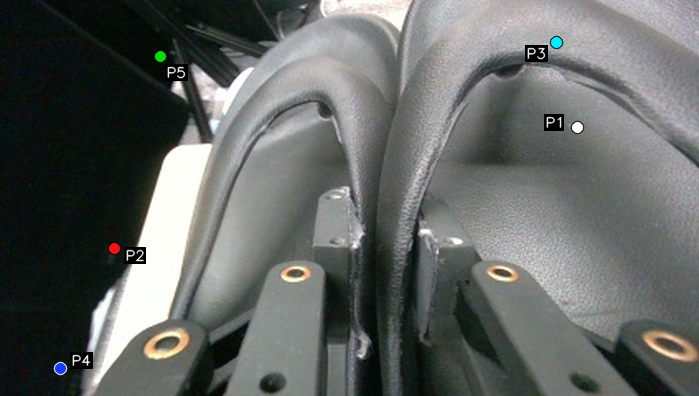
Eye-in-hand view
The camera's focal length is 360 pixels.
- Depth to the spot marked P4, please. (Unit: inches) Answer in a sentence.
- The distance between the lens and the spot marked P4 is 40.1 in.
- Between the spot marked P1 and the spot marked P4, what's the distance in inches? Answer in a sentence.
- The actual distance between the spot marked P1 and the spot marked P4 is close to 54.0 in.
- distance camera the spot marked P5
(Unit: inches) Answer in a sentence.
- Along the camera's viewing axis, the spot marked P5 is 47.5 in out.
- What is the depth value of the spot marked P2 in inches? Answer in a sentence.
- The scene depth at the spot marked P2 is 43.7 in.
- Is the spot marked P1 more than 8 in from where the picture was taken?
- Nope
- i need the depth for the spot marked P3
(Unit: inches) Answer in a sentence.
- The spot marked P3 is at a depth of 3.3 in.
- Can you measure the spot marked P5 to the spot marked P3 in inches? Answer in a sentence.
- Going straight from the spot marked P5 to the spot marked P3 covers 54.6 in.
